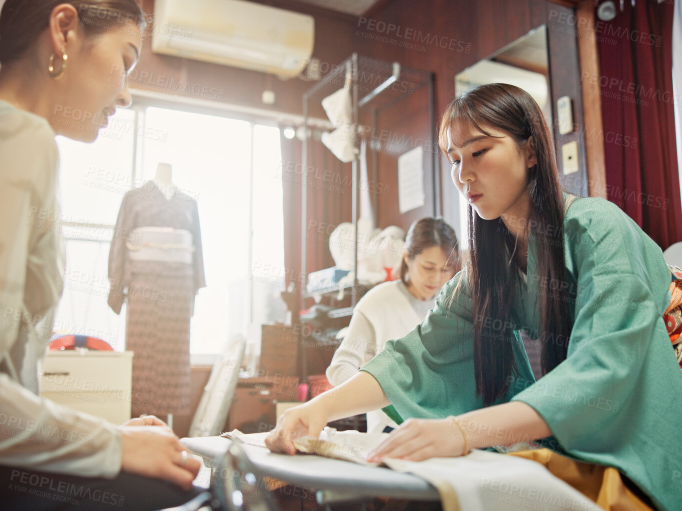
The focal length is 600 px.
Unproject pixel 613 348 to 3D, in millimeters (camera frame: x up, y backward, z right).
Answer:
(-134, -856, 393)

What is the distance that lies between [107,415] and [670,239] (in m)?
2.83

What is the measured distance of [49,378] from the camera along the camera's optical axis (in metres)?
2.50

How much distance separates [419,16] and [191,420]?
129 inches

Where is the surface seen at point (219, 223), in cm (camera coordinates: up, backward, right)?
(25, -472, -94)

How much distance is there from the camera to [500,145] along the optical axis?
43.5 inches

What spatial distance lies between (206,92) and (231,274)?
141cm

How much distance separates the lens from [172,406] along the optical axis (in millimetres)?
3894

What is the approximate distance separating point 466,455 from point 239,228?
13.5 ft

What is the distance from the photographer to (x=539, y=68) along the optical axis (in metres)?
2.99

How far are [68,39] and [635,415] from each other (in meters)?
0.91

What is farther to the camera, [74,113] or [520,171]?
[520,171]

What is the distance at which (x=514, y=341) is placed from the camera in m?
1.19

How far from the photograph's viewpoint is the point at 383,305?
2.64 meters

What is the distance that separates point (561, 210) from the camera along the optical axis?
1.08 meters

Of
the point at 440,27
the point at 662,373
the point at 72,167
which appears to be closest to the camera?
the point at 662,373

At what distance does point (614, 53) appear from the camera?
2618 mm

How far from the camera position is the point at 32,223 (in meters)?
0.60

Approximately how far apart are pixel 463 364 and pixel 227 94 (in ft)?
13.0

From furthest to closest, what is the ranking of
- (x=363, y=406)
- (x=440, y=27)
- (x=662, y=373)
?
(x=440, y=27)
(x=363, y=406)
(x=662, y=373)

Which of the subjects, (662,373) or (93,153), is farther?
(93,153)

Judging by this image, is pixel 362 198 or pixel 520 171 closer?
pixel 520 171

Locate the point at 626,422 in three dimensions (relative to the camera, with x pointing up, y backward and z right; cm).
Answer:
(-25, -88, 42)
